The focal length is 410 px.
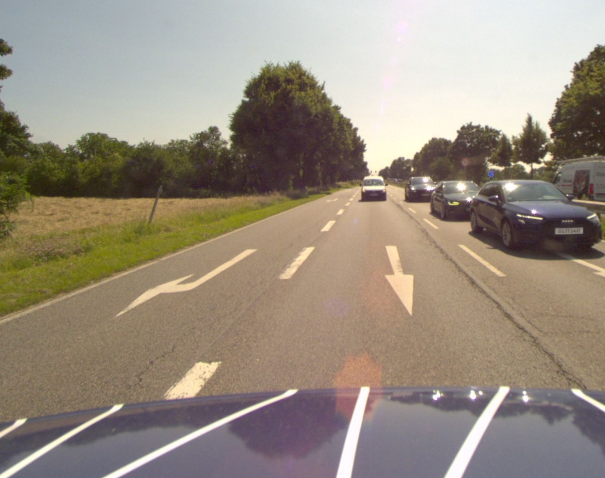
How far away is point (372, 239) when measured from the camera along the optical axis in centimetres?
1114

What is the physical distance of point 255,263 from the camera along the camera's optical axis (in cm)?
879

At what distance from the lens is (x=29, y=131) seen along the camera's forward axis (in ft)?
62.8

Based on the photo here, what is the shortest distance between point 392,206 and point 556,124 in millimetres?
20030

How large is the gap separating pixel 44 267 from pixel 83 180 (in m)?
63.7

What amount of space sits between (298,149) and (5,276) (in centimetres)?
3345

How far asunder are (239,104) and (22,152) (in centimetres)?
2481

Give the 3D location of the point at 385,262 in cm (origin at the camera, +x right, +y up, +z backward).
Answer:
(170, -47, -809)

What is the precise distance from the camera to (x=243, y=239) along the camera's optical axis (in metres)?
12.3

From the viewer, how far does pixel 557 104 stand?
30.5 m

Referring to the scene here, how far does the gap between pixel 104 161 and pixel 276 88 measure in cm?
3624

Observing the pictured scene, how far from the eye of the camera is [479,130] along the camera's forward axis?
221 feet

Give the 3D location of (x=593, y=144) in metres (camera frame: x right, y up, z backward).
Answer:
(25.60, 8.12, -31.93)

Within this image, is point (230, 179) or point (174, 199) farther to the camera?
point (230, 179)

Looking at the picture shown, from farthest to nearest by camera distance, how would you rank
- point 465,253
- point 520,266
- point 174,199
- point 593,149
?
point 174,199 → point 593,149 → point 465,253 → point 520,266

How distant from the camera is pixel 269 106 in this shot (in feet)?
120

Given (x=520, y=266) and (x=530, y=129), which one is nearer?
(x=520, y=266)

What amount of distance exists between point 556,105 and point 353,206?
70.3ft

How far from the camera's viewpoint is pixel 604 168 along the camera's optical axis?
734 inches

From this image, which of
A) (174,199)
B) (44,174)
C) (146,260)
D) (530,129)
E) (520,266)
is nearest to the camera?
(520,266)

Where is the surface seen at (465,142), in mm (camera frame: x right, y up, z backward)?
(29002, 16888, -67699)

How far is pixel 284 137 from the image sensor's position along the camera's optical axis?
3823cm

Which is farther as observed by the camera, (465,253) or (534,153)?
(534,153)
